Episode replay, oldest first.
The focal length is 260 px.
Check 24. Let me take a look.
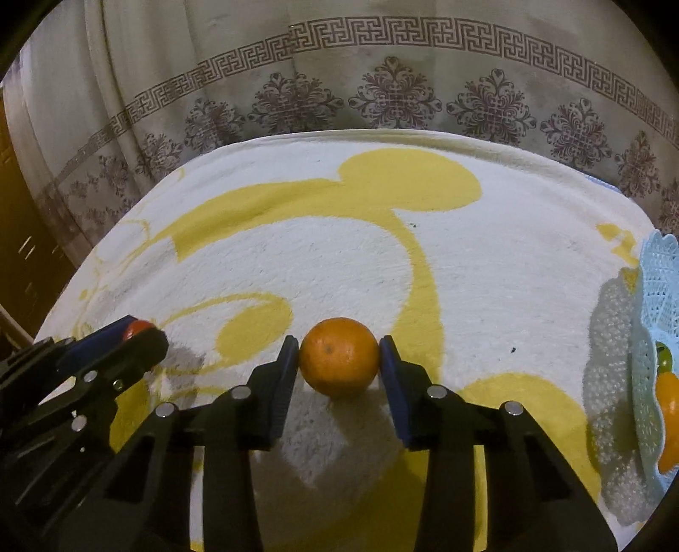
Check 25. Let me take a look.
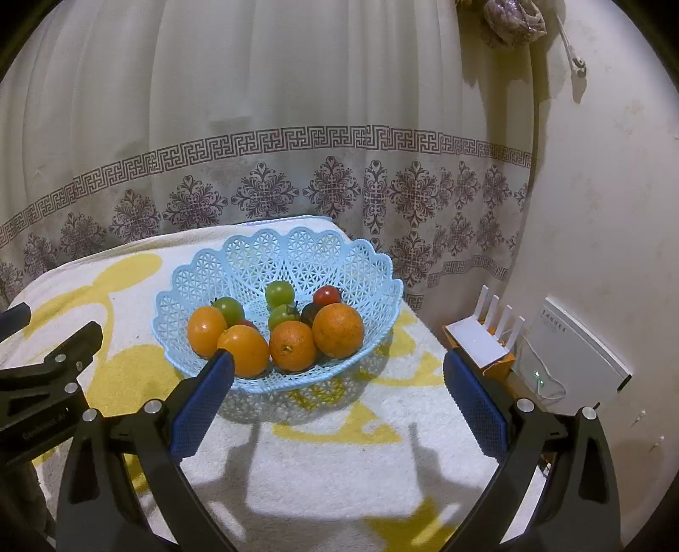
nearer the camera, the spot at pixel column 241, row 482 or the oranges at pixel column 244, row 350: The spot at pixel column 241, row 482.
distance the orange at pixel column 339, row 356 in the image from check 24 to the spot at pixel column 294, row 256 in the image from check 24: 10.2cm.
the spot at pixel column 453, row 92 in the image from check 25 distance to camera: 48.5cm.
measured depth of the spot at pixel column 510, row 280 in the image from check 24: 14.8cm.
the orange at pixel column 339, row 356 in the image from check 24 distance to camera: 11.0cm.
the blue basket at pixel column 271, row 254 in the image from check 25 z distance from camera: 30.2cm.
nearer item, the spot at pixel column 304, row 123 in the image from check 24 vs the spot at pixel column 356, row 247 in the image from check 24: The spot at pixel column 356, row 247 in the image from check 24.
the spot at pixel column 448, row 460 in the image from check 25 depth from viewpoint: 12.6cm.
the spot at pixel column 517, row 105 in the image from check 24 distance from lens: 24.7cm.
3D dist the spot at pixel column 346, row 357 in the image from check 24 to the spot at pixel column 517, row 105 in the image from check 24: 40.9cm.
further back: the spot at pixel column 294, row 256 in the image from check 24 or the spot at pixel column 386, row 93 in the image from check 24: The spot at pixel column 386, row 93 in the image from check 24.
